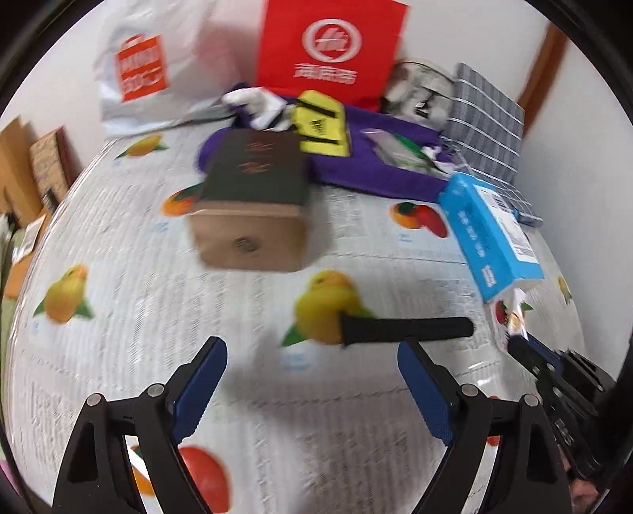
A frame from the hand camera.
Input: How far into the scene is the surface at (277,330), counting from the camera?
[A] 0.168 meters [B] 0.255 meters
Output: A
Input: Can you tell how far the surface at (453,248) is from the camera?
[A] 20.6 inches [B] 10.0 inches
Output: B
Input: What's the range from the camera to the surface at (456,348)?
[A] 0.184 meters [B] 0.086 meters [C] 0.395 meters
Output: A
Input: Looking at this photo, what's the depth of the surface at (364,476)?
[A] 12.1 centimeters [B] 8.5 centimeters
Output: A
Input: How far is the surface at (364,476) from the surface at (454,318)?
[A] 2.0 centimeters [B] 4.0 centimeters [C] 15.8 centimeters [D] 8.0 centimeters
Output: C
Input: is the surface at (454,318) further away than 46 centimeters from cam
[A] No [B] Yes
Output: A
